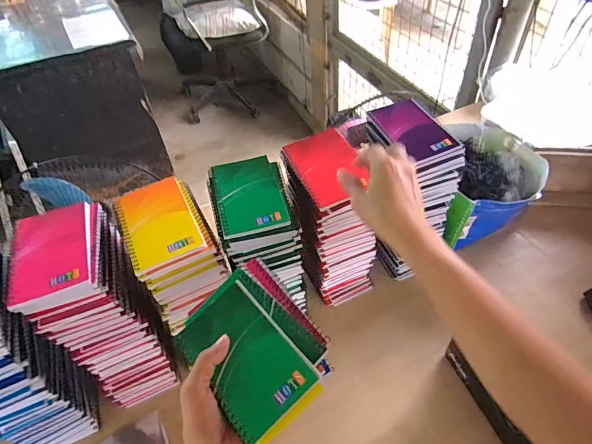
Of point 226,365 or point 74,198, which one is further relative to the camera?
point 74,198

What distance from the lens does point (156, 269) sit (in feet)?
1.521

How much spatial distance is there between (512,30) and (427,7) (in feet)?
1.225

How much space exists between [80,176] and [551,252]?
1.909 m

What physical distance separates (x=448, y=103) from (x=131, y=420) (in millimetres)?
1350

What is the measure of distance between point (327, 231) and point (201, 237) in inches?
6.48

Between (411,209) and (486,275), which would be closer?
(411,209)

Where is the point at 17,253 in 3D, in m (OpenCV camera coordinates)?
(-0.314, 0.035, 0.477)

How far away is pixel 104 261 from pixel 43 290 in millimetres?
67

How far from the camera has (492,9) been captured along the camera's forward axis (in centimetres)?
109.5

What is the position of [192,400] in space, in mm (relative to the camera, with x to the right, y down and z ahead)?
(-89, 154, 358)

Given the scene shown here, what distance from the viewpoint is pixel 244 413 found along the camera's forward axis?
1.184 feet

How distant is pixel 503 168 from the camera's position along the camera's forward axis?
0.803 m

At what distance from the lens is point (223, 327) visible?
39.9 cm

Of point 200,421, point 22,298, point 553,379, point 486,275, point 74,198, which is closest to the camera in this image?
point 553,379

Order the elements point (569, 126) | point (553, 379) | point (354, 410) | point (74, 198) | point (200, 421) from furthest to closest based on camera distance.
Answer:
point (569, 126) → point (74, 198) → point (354, 410) → point (200, 421) → point (553, 379)

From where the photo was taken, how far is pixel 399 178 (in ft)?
1.297

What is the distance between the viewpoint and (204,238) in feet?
1.596

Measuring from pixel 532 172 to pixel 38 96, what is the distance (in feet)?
6.888

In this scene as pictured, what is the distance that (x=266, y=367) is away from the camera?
37.6cm

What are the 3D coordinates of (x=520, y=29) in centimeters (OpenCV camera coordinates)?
(62.3, -53.2, 107.9)

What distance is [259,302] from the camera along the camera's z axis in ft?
1.350

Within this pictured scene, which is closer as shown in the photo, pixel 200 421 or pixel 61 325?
pixel 200 421
